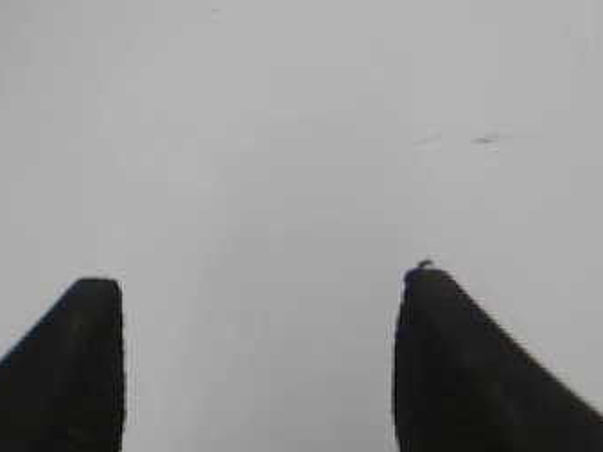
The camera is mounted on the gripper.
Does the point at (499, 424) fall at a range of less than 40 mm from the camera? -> no
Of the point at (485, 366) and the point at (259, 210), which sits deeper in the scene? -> the point at (259, 210)
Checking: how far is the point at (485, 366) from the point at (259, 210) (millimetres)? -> about 259 mm
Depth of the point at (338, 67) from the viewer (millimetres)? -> about 389 mm
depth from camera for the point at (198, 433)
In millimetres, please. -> about 304 mm
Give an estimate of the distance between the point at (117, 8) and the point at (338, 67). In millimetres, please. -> about 104 mm
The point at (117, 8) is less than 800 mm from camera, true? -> yes
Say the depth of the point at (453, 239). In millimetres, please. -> about 351 mm
